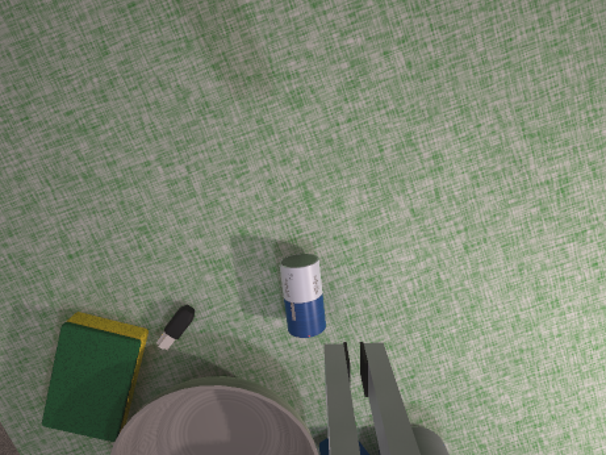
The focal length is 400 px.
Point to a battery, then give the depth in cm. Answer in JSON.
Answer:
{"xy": [303, 295], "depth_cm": 32.2}

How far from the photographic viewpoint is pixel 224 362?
0.373m

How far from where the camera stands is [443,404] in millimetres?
391

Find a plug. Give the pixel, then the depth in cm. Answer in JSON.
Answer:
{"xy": [176, 326], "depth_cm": 34.7}

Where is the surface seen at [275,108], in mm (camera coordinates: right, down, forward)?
(-22, -97, 314)

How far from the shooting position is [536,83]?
1.026ft

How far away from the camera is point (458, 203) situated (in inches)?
13.32

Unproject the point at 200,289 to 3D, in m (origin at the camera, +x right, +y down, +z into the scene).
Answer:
(-0.089, 0.053, 0.354)

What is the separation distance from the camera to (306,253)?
34.7 centimetres

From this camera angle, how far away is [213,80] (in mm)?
307

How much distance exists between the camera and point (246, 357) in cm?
37.2

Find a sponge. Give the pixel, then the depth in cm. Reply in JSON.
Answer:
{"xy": [93, 376], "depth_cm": 34.7}

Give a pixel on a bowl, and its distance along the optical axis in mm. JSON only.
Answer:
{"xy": [214, 451], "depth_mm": 394}

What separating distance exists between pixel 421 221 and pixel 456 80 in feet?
0.391

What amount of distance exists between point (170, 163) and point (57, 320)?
0.174 m

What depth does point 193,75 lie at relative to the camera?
305 millimetres
